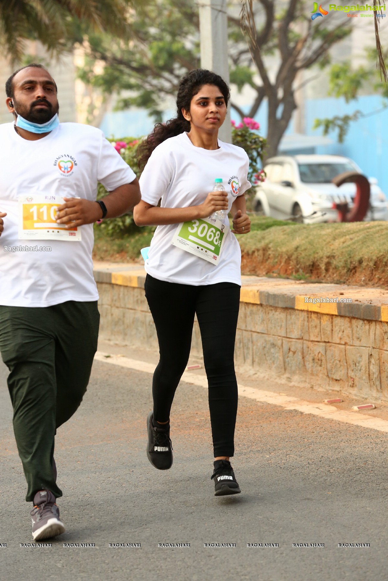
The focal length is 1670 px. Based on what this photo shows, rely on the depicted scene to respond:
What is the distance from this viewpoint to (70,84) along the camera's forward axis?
6451 centimetres

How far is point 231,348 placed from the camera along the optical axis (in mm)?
7988

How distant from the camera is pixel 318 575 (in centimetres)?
607

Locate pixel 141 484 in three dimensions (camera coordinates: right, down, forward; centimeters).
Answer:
(-27, 99, 851)

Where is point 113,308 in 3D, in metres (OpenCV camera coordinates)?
(-0.87, 0.19, 17.88)

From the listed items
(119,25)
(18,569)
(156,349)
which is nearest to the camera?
(18,569)

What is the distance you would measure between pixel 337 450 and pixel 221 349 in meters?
1.66

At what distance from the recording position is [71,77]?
65.3 m

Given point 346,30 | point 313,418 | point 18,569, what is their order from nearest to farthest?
1. point 18,569
2. point 313,418
3. point 346,30

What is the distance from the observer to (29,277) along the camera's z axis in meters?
7.02

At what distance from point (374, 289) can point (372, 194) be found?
28619 mm

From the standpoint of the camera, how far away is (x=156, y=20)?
173 ft

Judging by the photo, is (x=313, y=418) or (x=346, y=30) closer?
(x=313, y=418)

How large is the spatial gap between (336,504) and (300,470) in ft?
3.52

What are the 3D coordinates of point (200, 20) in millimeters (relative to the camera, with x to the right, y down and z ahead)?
(71, -2780, 17122)

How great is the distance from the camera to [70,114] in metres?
62.8

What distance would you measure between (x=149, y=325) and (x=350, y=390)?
4.99m

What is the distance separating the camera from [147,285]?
839cm

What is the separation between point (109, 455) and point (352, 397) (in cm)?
261

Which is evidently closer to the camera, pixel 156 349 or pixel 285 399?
pixel 285 399

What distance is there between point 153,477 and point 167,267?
1.23 m

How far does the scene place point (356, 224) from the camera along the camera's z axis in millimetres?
15644

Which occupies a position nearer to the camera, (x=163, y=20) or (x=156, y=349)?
(x=156, y=349)
